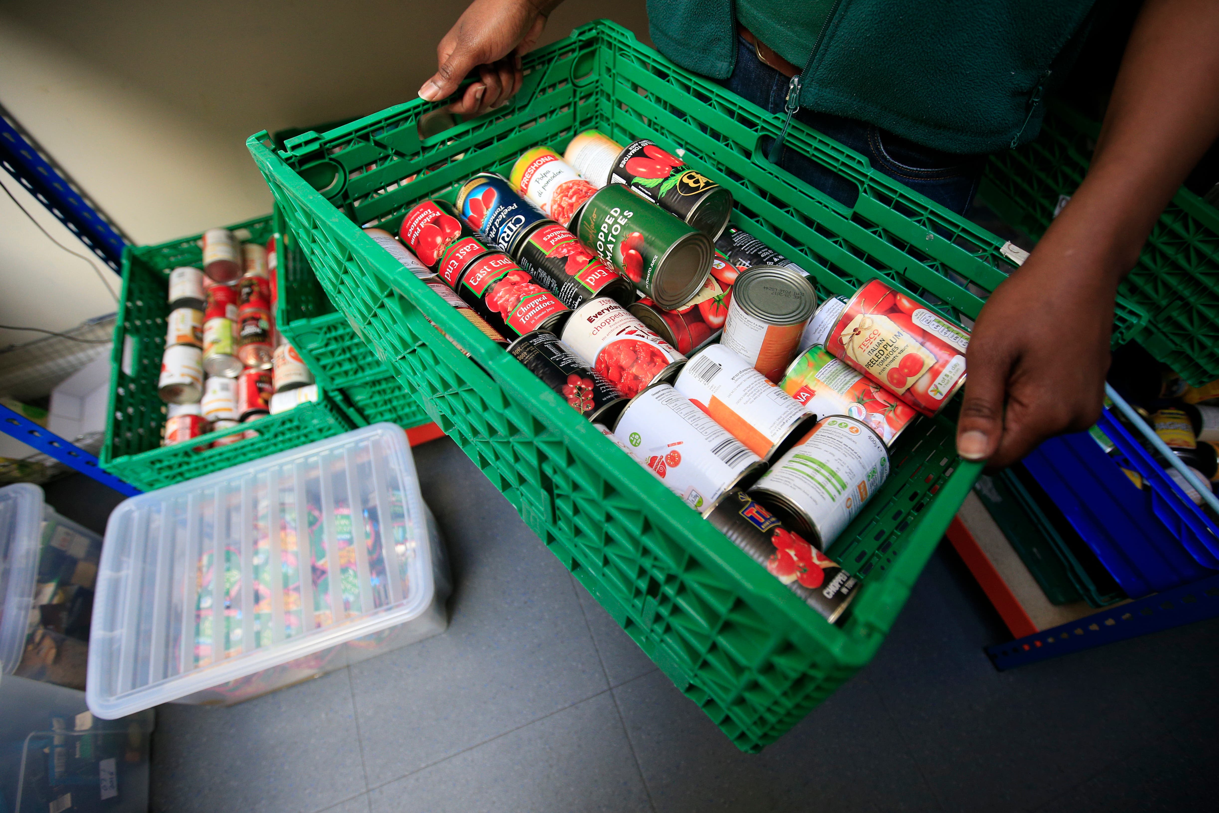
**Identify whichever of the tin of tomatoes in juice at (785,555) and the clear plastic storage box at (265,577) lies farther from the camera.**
The clear plastic storage box.

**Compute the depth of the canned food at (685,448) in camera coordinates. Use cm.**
Approximately 48 centimeters.

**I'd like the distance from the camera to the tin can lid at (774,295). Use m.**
Depth: 0.57 meters.

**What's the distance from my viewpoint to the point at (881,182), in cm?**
I'd say 58 centimeters.

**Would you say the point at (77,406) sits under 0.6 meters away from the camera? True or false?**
False

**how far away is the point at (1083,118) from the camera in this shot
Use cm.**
63 centimeters, roughly.

